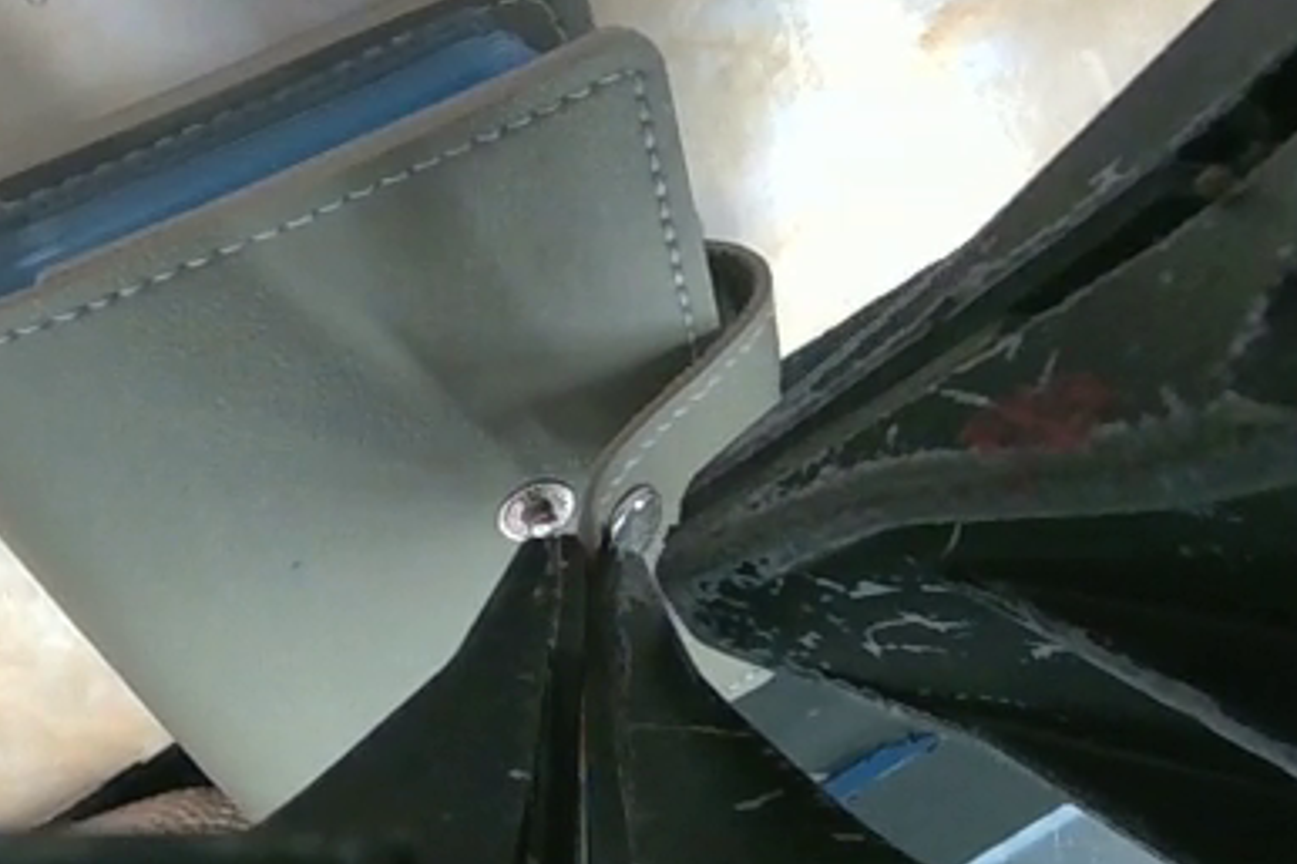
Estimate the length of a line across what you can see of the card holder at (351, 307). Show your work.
Physical span ≈ 7.7 cm
Edges: (23, 559), (666, 88)
Apparent span = √((666 − 23)² + (559 − 88)²) = 797 px
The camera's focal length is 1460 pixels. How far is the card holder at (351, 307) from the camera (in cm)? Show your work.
Depth = focal length × physical span / apparent span = 1460 × 7.7 / 797 = 14.1 cm
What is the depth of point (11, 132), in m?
0.13
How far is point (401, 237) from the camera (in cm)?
13.3
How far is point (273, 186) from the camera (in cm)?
12.8
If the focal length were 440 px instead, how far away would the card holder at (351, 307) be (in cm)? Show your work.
Depth = focal length × physical span / apparent span = 440 × 7.7 / 797 = 4.3 cm
